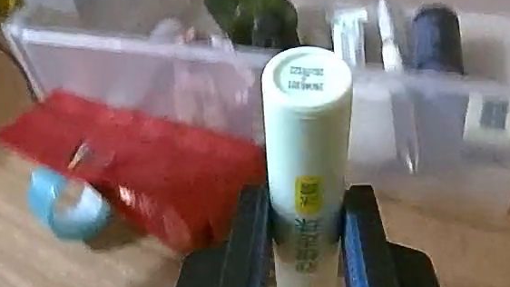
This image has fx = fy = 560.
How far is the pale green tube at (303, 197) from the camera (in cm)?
10.6
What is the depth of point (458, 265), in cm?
20.8
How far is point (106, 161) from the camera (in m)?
0.234
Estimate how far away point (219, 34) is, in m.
0.363
